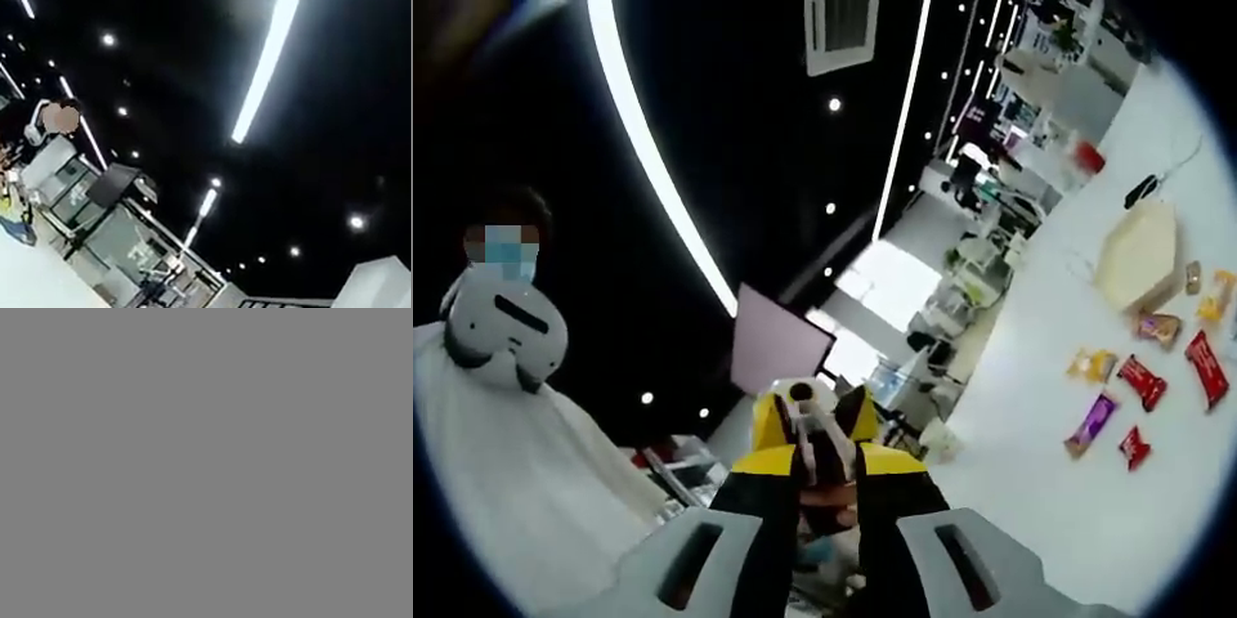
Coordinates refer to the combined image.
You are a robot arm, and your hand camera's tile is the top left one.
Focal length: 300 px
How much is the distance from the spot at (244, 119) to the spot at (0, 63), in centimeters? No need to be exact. My estimate is 511 cm.
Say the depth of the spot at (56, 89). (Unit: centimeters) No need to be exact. 523 cm.
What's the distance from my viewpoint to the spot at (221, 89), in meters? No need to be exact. Roughly 3.24 m.
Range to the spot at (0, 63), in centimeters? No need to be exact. About 486 cm.
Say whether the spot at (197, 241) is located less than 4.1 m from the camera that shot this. no
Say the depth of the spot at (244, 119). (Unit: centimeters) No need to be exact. It's 263 cm away.
